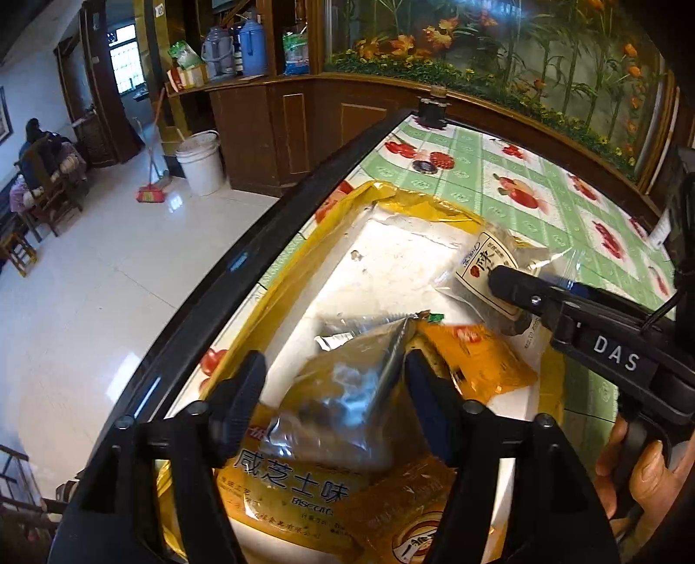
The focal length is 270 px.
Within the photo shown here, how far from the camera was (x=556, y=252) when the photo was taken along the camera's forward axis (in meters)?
0.238

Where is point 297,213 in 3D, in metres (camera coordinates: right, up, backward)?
(-0.036, 0.070, -0.255)

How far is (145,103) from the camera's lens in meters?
2.193

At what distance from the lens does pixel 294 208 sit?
0.858 feet

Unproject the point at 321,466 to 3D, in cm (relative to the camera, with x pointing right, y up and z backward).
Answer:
(-0.6, -9.2, -11.4)

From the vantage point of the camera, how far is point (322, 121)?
3.965ft

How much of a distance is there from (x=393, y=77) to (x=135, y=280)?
5.498ft

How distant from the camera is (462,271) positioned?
0.594 feet

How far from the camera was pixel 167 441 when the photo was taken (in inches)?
2.41

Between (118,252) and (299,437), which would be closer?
(299,437)

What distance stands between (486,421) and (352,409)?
4.8 cm

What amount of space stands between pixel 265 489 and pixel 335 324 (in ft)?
0.389

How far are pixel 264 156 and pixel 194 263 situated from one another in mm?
696

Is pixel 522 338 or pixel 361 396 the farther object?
pixel 522 338

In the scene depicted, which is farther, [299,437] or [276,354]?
[276,354]

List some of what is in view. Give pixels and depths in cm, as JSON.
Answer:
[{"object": "white foam tray", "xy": [404, 202], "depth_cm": 22.1}, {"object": "silver foil packet", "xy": [348, 391], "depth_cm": 9.7}]

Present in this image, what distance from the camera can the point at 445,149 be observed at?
1.252 ft

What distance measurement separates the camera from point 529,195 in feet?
1.027
